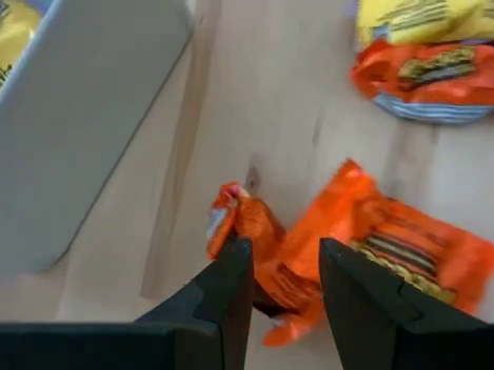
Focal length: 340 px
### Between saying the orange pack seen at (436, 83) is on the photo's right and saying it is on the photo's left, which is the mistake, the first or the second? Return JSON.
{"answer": "the second"}

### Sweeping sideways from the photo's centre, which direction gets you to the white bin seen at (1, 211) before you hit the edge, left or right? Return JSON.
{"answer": "left"}

